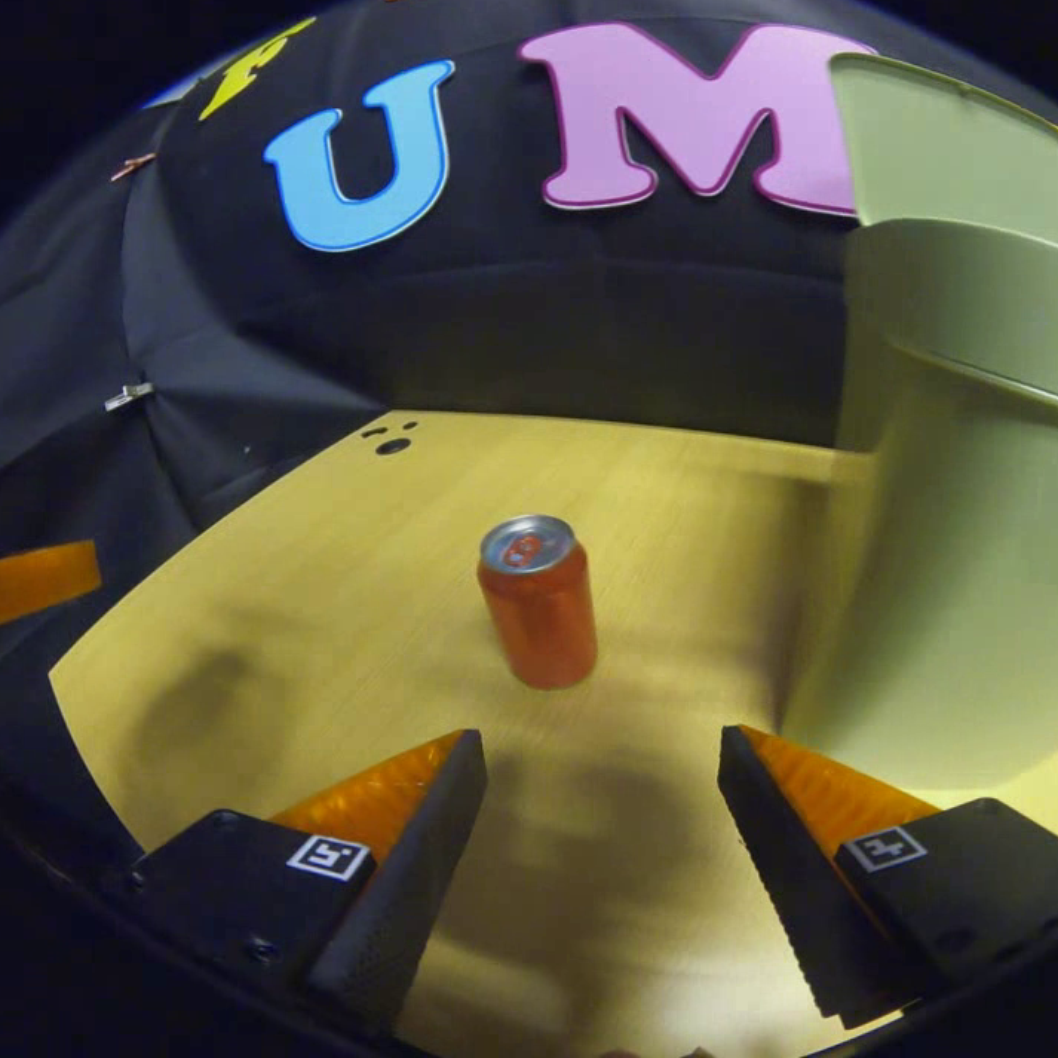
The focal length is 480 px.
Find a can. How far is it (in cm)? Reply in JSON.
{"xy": [530, 570], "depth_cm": 24.3}
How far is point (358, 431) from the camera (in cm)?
74.6
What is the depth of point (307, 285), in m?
0.532
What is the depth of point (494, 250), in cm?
43.7
